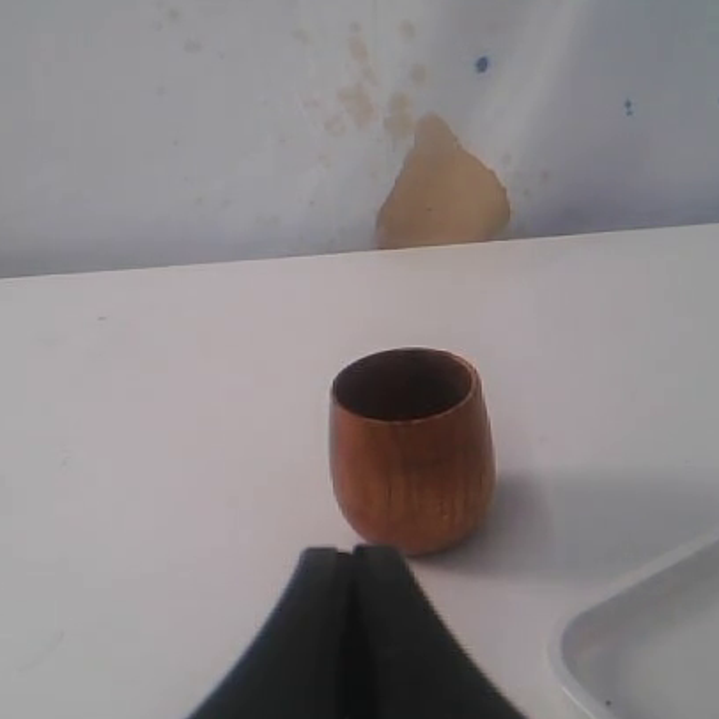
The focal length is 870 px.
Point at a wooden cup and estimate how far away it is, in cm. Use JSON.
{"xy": [411, 432], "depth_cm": 35.7}
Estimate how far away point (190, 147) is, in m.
0.709
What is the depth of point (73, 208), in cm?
74.8
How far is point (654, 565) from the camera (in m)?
0.355
